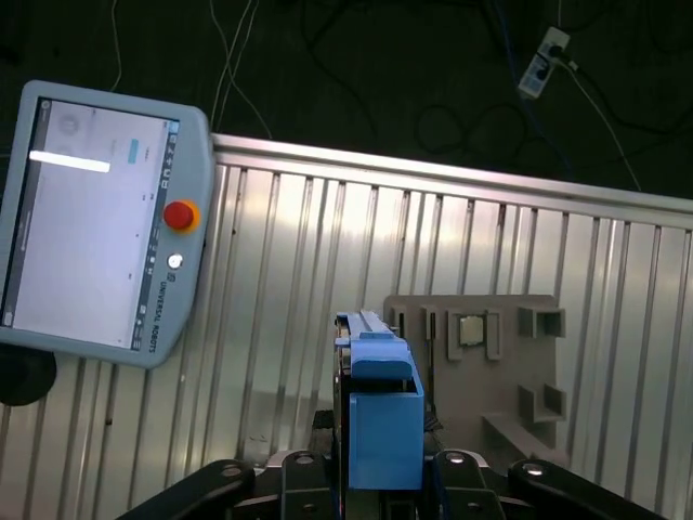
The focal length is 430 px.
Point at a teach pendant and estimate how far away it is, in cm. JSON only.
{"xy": [96, 228], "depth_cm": 47.9}
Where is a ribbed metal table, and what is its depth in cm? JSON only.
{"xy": [283, 283], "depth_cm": 51.6}
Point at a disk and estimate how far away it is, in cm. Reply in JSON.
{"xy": [377, 403], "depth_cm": 11.4}
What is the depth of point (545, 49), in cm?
137.3
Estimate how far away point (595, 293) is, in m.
0.527
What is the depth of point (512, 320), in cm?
51.4
